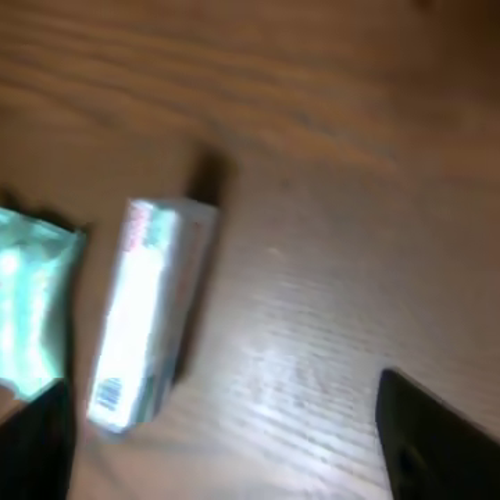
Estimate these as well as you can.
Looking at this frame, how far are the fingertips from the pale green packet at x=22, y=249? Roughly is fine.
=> 21 centimeters
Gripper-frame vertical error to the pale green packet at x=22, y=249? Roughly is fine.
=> down by 4 centimeters
